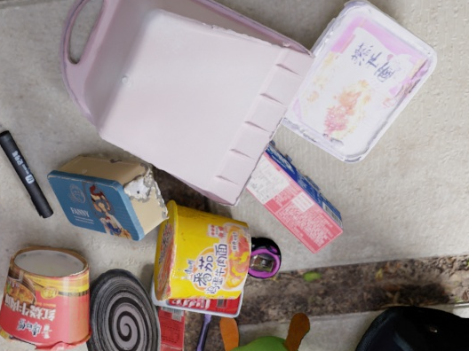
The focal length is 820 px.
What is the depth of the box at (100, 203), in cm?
105.4
